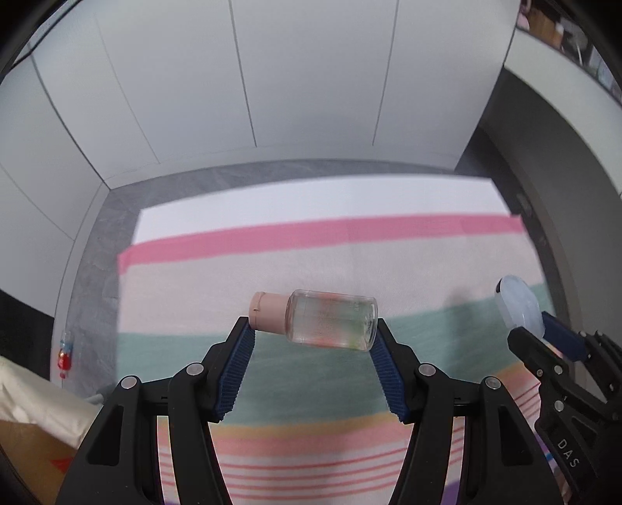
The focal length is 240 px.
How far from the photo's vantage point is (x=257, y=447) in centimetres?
16.1

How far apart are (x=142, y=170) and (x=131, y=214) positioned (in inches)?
9.03

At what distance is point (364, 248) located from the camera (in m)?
0.243

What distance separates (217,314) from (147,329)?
3.39 inches

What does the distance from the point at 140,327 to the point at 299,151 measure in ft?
2.899

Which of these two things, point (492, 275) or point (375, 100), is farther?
point (375, 100)

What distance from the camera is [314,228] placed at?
25.4 centimetres

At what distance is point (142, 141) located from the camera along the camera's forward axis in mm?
745

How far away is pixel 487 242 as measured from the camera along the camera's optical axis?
0.246 metres

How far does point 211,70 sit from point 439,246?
82.0cm

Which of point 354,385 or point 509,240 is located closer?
point 354,385

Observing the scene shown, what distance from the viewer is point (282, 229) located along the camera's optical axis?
25.4 centimetres

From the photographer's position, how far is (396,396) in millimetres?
72

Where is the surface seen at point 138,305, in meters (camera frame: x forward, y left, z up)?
(0.215, 0.191, -0.048)

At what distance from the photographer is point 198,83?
1.890ft

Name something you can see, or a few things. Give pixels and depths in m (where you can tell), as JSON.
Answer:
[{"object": "cardboard box", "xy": [27, 439]}, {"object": "blue case", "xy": [519, 305]}, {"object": "pink cap", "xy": [268, 312], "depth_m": 0.113}, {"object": "striped cloth", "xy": [271, 280], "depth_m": 0.229}]

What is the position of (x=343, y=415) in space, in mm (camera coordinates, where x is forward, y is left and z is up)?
(174, -30, -131)

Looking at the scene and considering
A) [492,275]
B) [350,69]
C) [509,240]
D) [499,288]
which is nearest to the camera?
[499,288]
